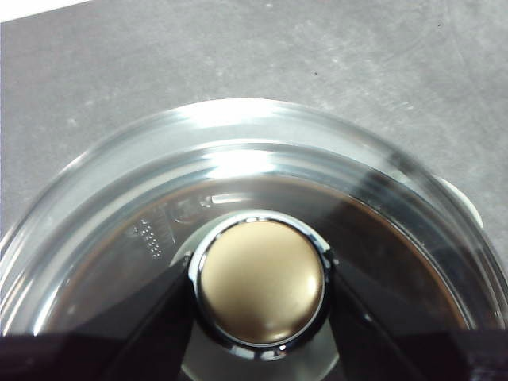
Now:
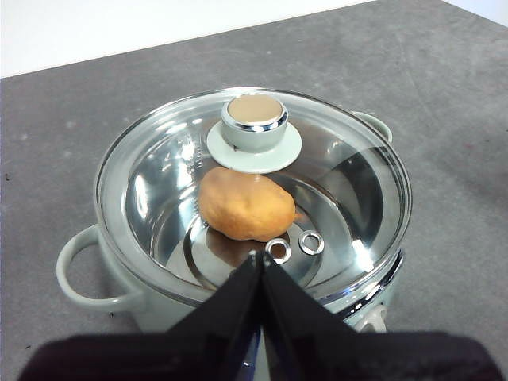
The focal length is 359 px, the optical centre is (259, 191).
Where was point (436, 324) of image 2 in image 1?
out of view
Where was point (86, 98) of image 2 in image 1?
[17, 84]
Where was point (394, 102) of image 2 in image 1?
[439, 90]
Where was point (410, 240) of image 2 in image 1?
hidden
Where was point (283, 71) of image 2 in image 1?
[289, 38]
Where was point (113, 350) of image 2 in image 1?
on the gripper
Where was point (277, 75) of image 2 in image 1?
[280, 44]
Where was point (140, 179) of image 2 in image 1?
hidden
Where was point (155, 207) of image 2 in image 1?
hidden
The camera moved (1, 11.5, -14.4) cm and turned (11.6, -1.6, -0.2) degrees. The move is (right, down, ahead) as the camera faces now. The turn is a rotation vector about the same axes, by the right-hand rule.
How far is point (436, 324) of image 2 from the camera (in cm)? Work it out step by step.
Same point in image 1: out of view, so can't triangulate
Depth ~ 34.2 cm
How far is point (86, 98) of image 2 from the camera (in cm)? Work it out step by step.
Same point in image 1: (17, 84)
Lens distortion: small
Without the rotation = (17, 84) rotated by (-11.6, 1.6, 0.2) degrees = (40, 160)
Disparity in y = 160 - 98 = 62 px
Pixels from centre = 160 - 191 = -31 px
Depth = (focal length * move down - pixels from centre * move ahead) / disparity = (359 * 11.5 - (-31) * (-14.4)) / 62 = (4128.5 - 446.4) / 62 = 3682.1 / 62 = 59.4 cm
